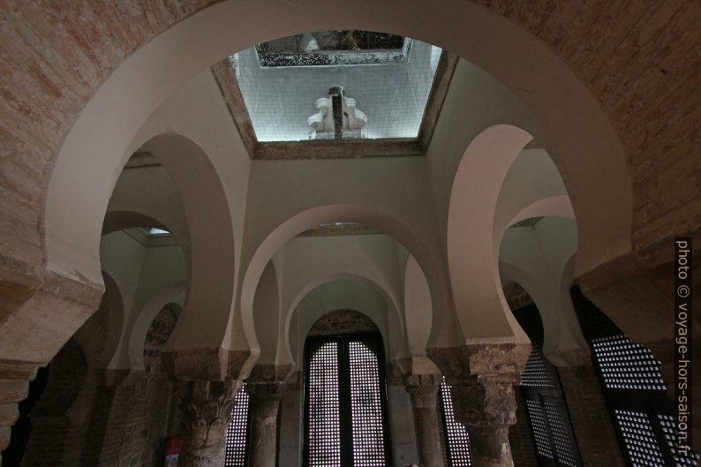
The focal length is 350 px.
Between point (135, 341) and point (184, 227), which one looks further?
point (135, 341)

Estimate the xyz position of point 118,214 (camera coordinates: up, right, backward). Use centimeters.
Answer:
(27, -335, -509)

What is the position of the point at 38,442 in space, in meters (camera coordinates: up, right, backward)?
(-3.96, -5.91, -6.67)

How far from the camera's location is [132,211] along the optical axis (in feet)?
16.5

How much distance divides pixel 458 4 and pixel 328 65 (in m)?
3.76

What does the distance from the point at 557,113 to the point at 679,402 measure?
57.8 inches

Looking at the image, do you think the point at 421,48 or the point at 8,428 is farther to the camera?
the point at 421,48

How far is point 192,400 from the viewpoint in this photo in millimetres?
3799

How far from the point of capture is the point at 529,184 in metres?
5.11

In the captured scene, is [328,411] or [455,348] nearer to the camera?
[455,348]

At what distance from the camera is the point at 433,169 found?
483 cm

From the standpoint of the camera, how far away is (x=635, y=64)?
1.43m

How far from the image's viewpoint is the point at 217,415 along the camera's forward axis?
383 centimetres

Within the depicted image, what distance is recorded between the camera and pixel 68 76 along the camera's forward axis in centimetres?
146

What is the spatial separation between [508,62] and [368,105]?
12.4 ft

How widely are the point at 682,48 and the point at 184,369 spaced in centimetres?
441

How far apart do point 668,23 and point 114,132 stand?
248 cm

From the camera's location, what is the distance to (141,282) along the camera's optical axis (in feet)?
24.5

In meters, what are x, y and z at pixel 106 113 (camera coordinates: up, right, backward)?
(0.59, -1.21, -1.74)

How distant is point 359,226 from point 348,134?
2.31 meters

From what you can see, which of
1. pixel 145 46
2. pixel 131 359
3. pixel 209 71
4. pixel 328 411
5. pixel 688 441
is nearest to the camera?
pixel 688 441

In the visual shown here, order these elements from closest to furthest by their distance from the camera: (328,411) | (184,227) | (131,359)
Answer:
(184,227) → (131,359) → (328,411)

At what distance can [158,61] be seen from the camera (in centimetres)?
193
